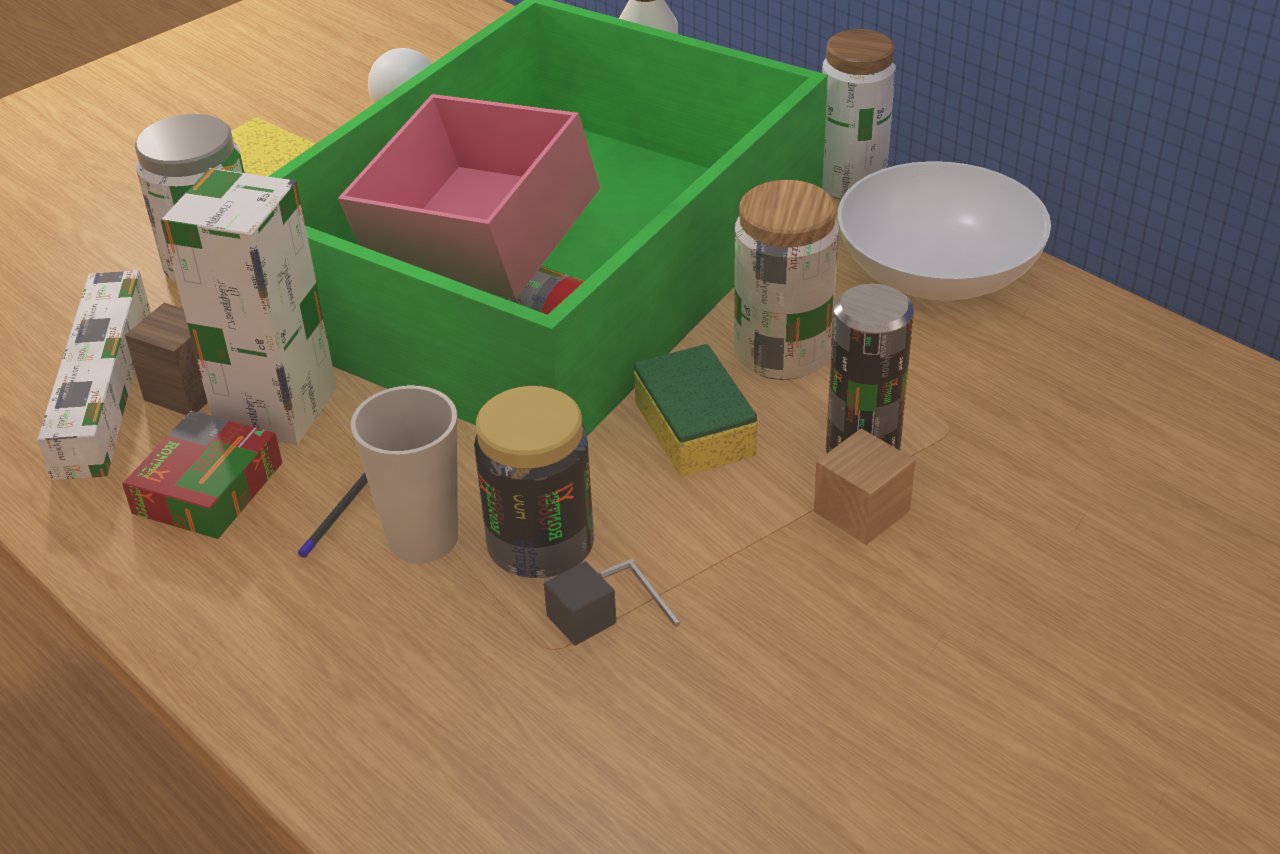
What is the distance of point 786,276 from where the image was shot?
1180 millimetres

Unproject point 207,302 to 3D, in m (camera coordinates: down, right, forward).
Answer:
(-0.086, -0.300, 1.140)

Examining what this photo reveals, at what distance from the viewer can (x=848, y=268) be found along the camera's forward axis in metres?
1.359

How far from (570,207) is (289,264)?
0.231m

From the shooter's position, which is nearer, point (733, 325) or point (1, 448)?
point (1, 448)

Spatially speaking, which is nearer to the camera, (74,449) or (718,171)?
(74,449)

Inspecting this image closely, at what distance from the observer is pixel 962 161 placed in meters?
1.625

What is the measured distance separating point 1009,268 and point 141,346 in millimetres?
657

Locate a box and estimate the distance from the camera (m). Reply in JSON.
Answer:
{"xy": [251, 301], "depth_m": 1.127}

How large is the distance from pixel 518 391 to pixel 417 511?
4.05 inches

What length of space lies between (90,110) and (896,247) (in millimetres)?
795

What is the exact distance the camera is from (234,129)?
4.924 feet

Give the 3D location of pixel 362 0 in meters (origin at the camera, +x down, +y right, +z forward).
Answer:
(-0.456, -0.296, 1.758)

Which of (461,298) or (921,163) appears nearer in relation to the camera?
(461,298)

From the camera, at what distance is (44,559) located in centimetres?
112.8

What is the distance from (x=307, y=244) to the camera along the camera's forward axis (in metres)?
1.168

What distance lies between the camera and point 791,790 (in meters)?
0.964

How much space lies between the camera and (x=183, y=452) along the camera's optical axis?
3.812 ft
